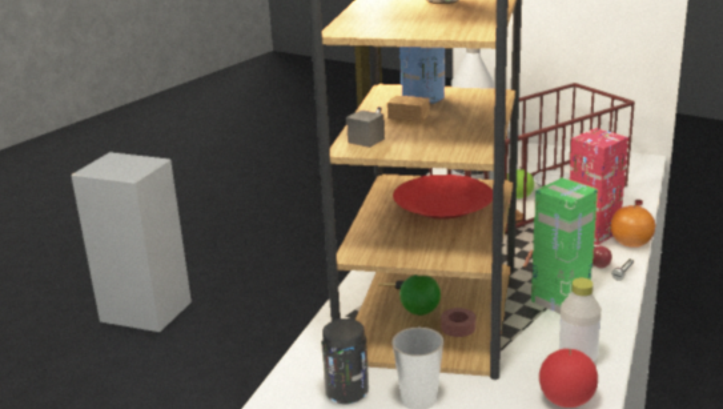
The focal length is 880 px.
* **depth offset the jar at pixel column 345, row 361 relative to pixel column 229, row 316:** -1.73 m
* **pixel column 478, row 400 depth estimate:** 1.23 m
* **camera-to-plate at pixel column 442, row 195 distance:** 1.44 m
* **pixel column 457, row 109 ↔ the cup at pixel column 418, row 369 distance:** 0.40 m
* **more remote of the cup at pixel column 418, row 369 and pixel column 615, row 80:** pixel column 615, row 80
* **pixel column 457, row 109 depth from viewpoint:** 1.34 m
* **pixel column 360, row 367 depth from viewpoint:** 1.22 m
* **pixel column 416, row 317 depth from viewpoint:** 1.42 m
